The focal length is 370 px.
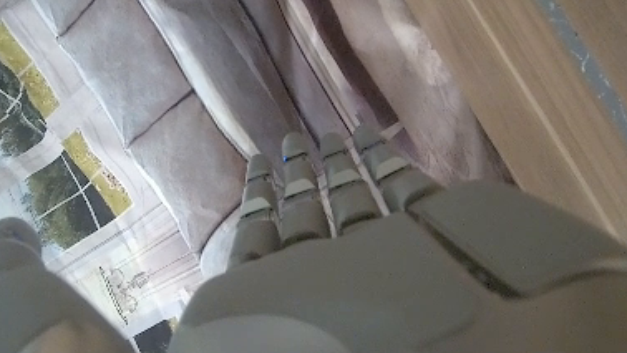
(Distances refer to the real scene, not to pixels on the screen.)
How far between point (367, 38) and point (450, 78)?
0.13 metres

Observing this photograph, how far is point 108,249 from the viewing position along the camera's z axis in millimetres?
650

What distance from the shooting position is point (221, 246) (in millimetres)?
553

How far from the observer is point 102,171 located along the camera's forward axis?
58.5 cm

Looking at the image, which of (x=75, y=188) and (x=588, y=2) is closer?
(x=588, y=2)

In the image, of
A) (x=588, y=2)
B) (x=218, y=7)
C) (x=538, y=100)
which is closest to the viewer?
(x=588, y=2)

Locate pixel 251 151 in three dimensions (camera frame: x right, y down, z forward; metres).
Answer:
(-0.094, -0.035, 0.537)

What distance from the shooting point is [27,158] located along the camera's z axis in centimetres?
64.5

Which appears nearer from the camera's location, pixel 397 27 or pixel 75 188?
pixel 397 27

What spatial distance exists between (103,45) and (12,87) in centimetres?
22.6

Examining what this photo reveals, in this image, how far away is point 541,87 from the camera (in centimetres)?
33.5

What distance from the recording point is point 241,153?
535mm

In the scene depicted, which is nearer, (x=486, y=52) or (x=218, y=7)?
(x=486, y=52)

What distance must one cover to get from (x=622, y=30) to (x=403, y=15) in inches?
13.73

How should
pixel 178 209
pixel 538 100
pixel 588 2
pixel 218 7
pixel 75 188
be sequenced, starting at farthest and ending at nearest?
1. pixel 75 188
2. pixel 178 209
3. pixel 218 7
4. pixel 538 100
5. pixel 588 2

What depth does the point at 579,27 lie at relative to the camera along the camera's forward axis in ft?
0.83

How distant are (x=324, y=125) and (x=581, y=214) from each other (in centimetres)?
31.7

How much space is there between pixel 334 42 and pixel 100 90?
1.210 ft

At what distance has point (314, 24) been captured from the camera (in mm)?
542

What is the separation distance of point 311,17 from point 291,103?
0.12 meters

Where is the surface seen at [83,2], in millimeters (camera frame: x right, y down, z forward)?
(-344, -240, 501)

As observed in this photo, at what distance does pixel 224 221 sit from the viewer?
545mm

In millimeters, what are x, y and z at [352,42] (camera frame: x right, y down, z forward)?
(54, -184, 551)
